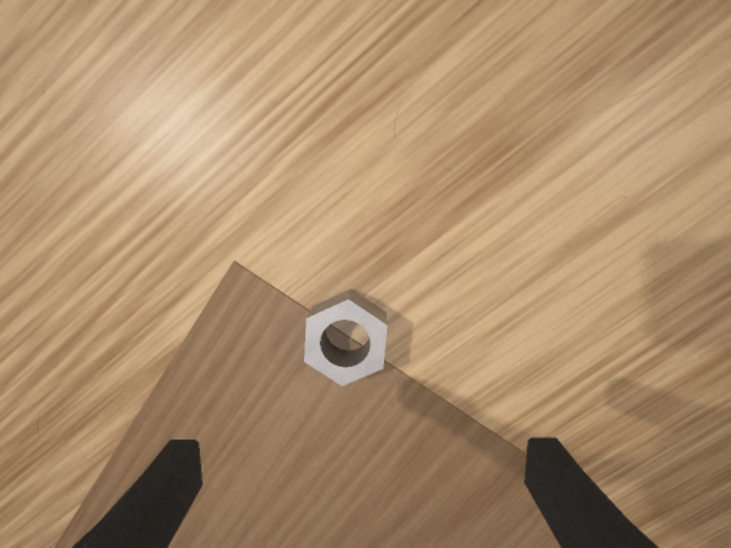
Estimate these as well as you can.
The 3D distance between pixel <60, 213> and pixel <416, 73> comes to 7.5in.
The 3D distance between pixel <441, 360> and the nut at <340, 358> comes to 2.2in.
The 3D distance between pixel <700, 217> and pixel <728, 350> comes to 2.9in.
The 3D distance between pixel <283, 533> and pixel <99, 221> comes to 8.1in.
